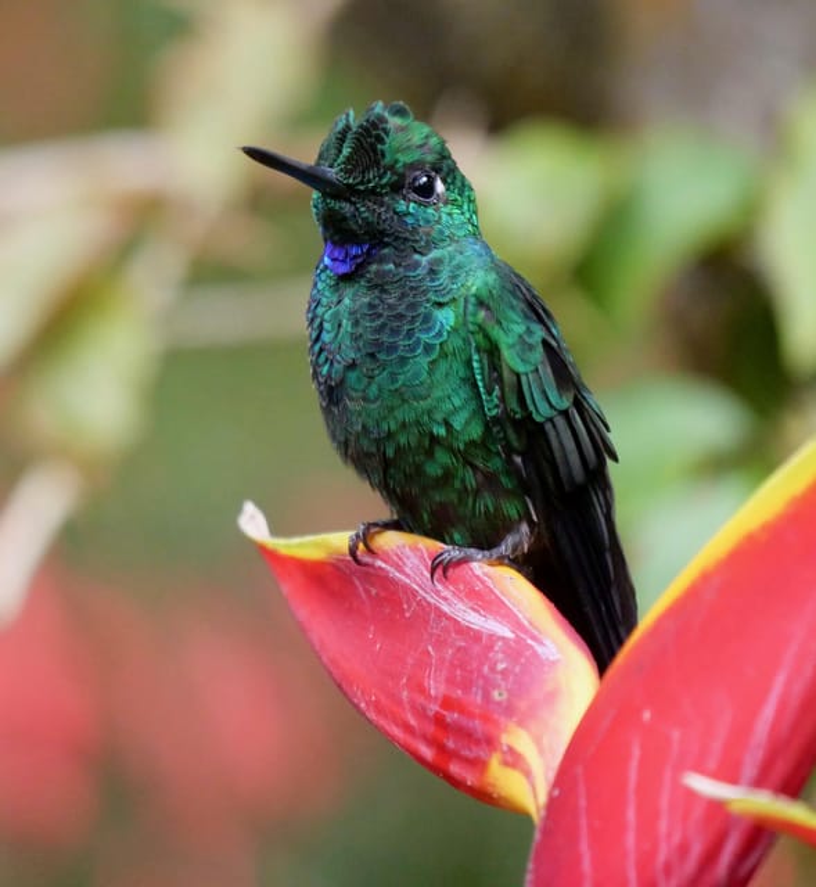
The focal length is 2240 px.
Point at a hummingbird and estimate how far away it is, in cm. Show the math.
Location: (455, 376)
Edge pixels: (330, 130), (604, 667)
Apparent size = sqrt((604 - 330)^2 + (667 - 130)^2) = 603 px
Physical size ≈ 9.2 cm
Depth = focal length * physical size / apparent size = 2240 * 9.2 / 603 = 34.2 cm
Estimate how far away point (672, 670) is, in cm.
24.2
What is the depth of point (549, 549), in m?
0.350
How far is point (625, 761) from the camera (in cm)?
24.4
